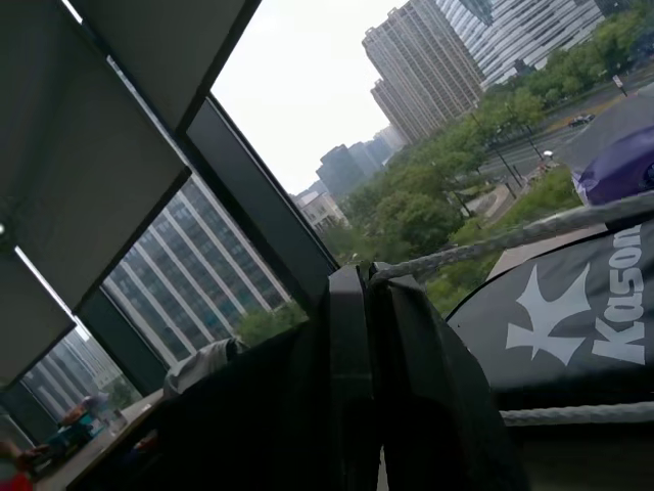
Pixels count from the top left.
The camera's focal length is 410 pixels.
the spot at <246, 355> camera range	75 millimeters
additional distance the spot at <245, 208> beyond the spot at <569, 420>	915 millimeters
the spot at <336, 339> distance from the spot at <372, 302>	16 millimeters
